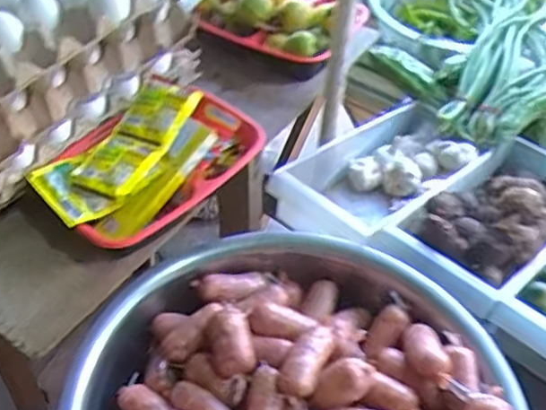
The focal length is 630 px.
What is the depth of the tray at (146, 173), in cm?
63.7
